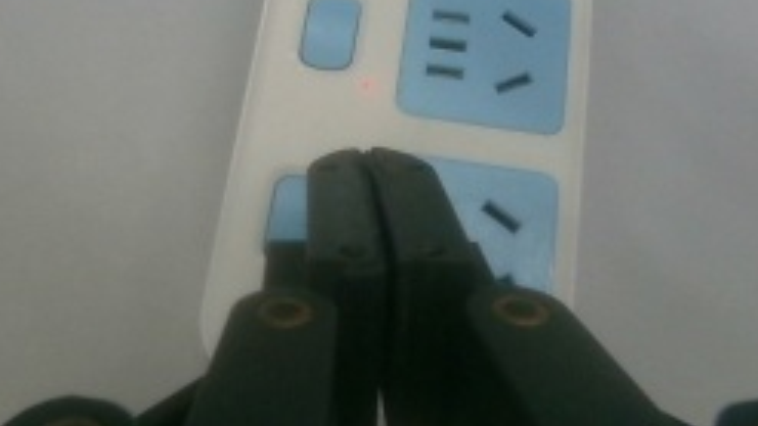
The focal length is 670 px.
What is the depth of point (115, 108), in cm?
17.3
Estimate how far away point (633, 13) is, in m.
0.175
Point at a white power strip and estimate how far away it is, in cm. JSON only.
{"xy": [428, 32], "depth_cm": 14.4}
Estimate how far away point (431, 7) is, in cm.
14.5
